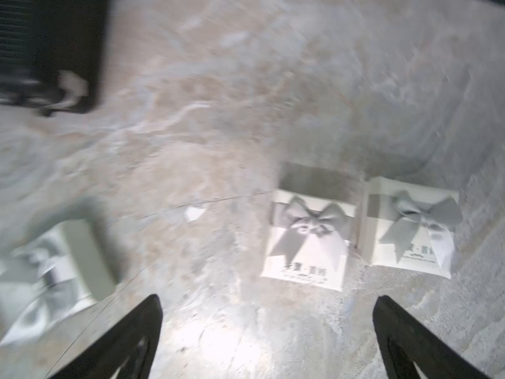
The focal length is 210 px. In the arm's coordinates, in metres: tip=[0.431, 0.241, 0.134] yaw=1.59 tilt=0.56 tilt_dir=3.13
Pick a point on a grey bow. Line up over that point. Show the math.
Grey bow: at (439, 219)
Where the gripper would land: (263, 259)
Gap right in the picture: about 0.155 m
Gap up in the picture: about 0.035 m
Picture right, in the arm's axes = (cos(yaw), sin(yaw)) = (cos(1.59), sin(1.59)) = (-0.019, 1.000)
Picture up, in the arm's axes = (-sin(yaw), cos(yaw)) = (-1.000, -0.019)
Move = gap right * picture right + gap up * picture up = 0.155 * (-0.019, 1.000) + 0.035 * (-1.000, -0.019) = (-0.038, 0.154) m
Target = tip + move = (0.431, 0.241) + (-0.038, 0.154) = (0.393, 0.395) m
Length of the move = sqrt((-0.038)^2 + 0.154^2) = 0.159 m
Lined up to begin with (within 0.02 m)? 0.159 >= 0.02, so no
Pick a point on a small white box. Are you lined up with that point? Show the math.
Small white box: at (314, 267)
Where the gripper would land: (263, 259)
Gap right in the picture: about 0.044 m
Gap up in the picture: about -0.006 m
Picture right, in the arm's axes = (cos(yaw), sin(yaw)) = (cos(1.59), sin(1.59)) = (-0.019, 1.000)
Picture up, in the arm's axes = (-sin(yaw), cos(yaw)) = (-1.000, -0.019)
Move = gap right * picture right + gap up * picture up = 0.044 * (-0.019, 1.000) + (-0.006) * (-1.000, -0.019) = (0.005, 0.044) m
Target = tip + move = (0.431, 0.241) + (0.005, 0.044) = (0.436, 0.285) m
Length of the move = sqrt(0.005^2 + 0.044^2) = 0.044 m
Lined up (within 0.02 m)? 0.044 >= 0.02, so no
